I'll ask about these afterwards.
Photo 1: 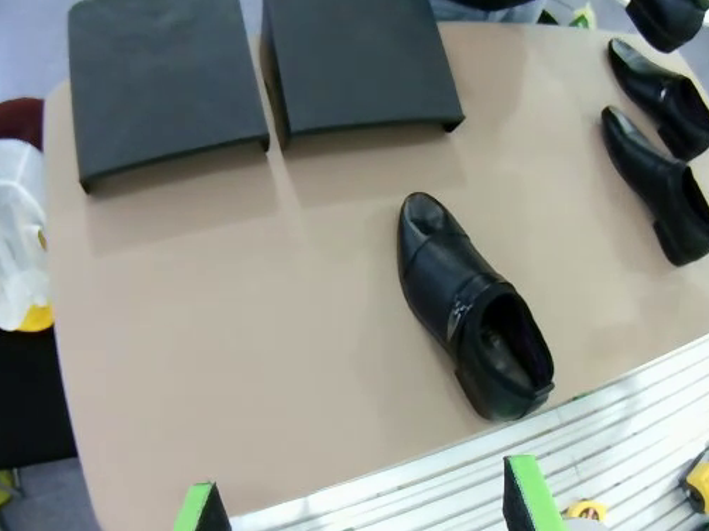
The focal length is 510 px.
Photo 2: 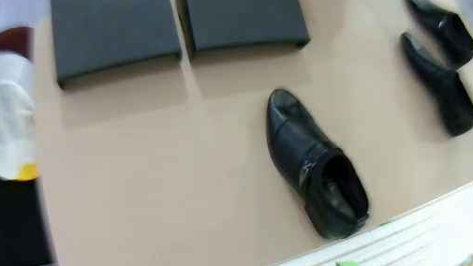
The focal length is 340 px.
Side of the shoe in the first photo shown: right.
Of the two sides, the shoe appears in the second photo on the right.
